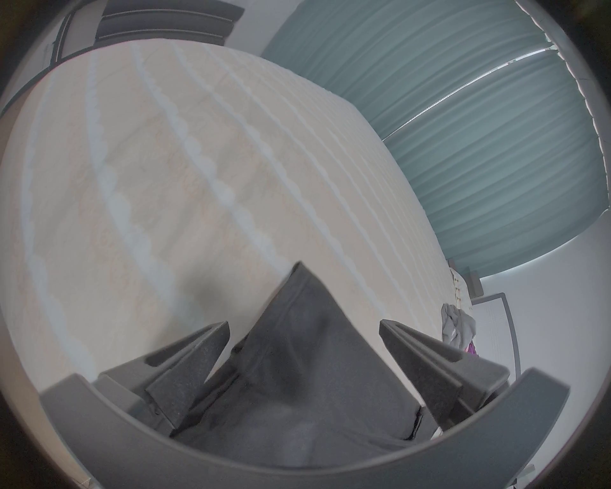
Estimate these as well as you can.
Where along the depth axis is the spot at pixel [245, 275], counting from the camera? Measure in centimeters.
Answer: Approximately 12.0 cm.
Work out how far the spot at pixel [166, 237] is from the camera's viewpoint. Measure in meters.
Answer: Approximately 0.091 m.
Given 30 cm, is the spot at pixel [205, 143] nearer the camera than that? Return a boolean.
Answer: True
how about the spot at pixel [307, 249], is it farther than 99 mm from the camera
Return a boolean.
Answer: True
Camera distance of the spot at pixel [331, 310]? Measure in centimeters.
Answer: Approximately 15.8 cm.
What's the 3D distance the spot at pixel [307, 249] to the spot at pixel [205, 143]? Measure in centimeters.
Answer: Approximately 14.8 cm.
